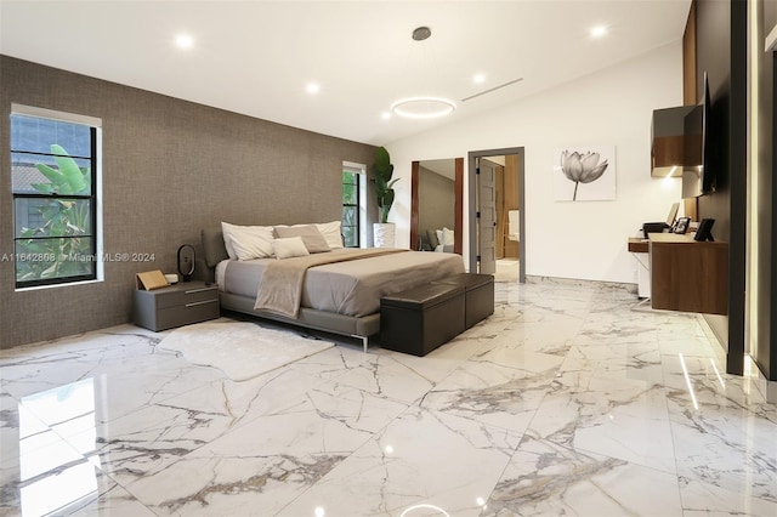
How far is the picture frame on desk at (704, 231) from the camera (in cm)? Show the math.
Edge pixels: (704, 218), (704, 241)
True size ≈ 17.6 cm
Size in pixels = 241 - 218 = 23 px
Focal length ≈ 430 px
Distance = focal length · true size / size in pixels = 430 · 17.6 / 23 = 329.0 cm
